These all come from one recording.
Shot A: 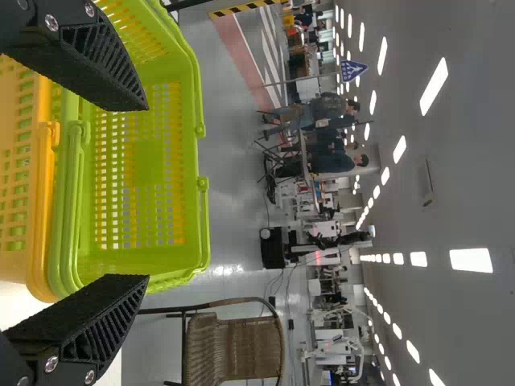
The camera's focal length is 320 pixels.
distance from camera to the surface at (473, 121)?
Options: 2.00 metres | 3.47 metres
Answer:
3.47 metres
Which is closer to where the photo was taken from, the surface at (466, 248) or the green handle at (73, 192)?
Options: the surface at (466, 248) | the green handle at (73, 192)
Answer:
the green handle at (73, 192)
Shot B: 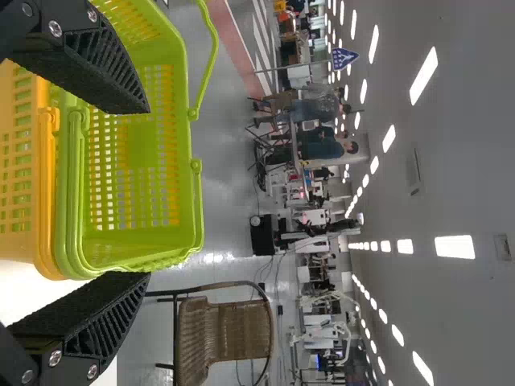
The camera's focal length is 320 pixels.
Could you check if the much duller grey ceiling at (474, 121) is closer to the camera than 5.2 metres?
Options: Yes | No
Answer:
Yes
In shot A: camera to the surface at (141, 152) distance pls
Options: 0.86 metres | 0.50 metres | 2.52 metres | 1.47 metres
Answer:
0.50 metres
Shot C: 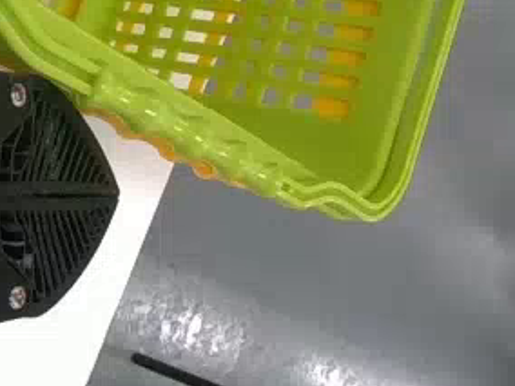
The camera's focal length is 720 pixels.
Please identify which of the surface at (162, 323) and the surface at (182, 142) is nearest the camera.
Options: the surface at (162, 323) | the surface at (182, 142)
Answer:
the surface at (182, 142)
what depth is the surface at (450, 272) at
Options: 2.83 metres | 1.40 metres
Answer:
2.83 metres
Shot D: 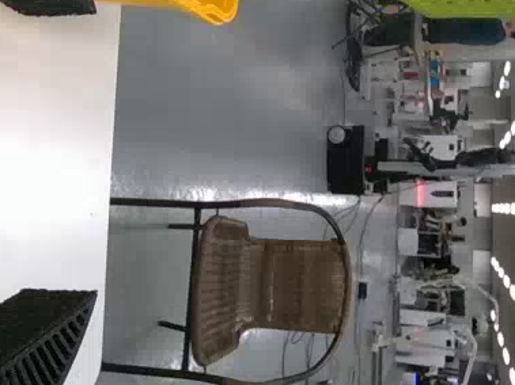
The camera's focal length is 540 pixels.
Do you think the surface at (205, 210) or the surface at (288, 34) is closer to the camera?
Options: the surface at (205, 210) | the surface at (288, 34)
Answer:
the surface at (205, 210)
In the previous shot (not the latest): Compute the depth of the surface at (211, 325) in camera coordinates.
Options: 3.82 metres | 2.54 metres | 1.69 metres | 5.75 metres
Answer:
1.69 metres
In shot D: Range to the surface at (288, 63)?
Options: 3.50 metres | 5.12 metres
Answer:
3.50 metres
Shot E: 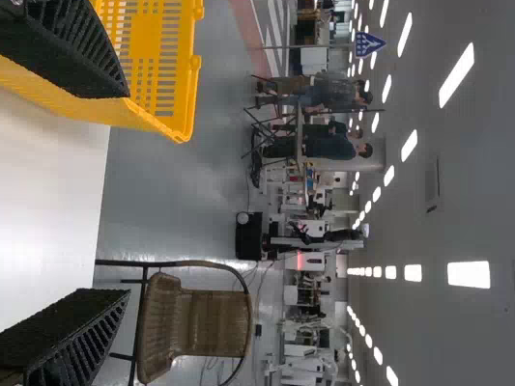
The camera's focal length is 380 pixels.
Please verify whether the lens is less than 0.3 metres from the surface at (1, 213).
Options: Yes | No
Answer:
No
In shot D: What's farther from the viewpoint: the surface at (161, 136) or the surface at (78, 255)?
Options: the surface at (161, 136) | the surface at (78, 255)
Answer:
the surface at (161, 136)
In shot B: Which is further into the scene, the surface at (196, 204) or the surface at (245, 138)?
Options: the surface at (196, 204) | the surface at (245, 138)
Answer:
the surface at (245, 138)
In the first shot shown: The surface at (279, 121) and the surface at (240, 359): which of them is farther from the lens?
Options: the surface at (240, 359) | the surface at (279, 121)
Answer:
the surface at (279, 121)
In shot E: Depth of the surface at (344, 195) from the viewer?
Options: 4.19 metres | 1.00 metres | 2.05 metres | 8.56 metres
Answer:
8.56 metres
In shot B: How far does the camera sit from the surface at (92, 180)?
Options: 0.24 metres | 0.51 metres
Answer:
0.51 metres
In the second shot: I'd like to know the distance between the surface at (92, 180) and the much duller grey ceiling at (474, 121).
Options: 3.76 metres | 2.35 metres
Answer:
3.76 metres
